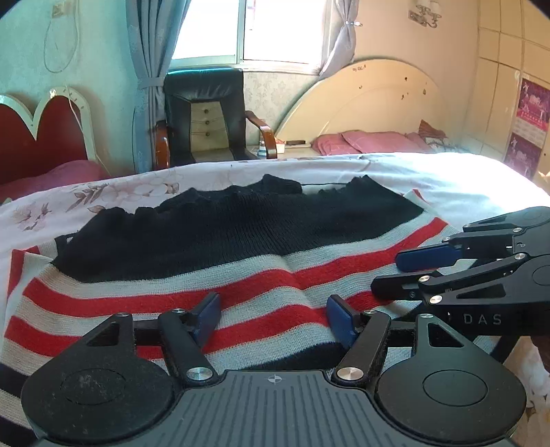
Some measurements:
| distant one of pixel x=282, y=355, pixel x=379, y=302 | Pixel x=379, y=302. |
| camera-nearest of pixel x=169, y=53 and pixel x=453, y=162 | Pixel x=453, y=162. |
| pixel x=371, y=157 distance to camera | 45.2 cm. |
